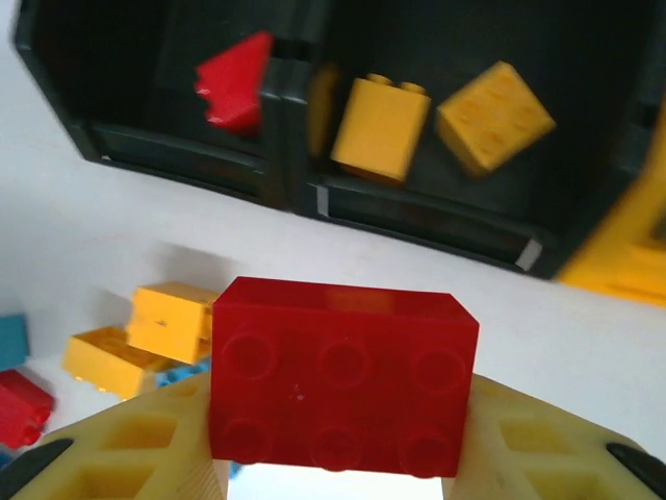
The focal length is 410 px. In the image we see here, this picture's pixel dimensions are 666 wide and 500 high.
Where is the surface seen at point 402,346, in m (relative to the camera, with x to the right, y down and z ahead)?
(0.012, 0.016, 0.068)

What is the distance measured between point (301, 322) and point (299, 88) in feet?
0.337

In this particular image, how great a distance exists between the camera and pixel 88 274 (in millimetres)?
253

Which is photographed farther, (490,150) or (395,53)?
(395,53)

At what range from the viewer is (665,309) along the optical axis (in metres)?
0.191

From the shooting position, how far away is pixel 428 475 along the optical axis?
0.233 ft

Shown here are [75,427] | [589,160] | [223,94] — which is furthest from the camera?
[223,94]

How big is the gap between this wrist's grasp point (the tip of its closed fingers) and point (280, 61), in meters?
0.115

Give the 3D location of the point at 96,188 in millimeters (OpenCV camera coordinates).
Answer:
(-145, -38, 251)

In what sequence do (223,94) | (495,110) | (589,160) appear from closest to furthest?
1. (589,160)
2. (495,110)
3. (223,94)

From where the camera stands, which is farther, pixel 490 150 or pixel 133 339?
pixel 133 339

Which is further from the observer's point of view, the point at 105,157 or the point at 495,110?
the point at 105,157

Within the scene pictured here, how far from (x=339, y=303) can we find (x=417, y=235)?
0.383 ft

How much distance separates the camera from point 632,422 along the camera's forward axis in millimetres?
195

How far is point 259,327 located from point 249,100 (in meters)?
0.154

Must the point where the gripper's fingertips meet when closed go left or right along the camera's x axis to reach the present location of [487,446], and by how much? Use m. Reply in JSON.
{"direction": "right", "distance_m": 0.023}

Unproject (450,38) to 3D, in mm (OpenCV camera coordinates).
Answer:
(60, -108, 206)

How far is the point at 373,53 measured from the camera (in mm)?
213

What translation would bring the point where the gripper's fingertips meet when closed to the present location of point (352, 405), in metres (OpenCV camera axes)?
(0.002, -0.007, -0.024)

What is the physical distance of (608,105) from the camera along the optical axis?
0.139 metres

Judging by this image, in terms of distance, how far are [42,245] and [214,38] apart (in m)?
0.170

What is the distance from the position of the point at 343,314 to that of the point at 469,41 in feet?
0.628

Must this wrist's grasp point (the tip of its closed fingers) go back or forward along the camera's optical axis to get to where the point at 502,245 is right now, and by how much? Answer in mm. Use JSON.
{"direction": "forward", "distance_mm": 76}

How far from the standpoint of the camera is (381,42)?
213mm

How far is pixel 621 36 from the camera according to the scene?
0.144m

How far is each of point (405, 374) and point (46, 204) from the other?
0.277 metres

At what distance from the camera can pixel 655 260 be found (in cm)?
15.2
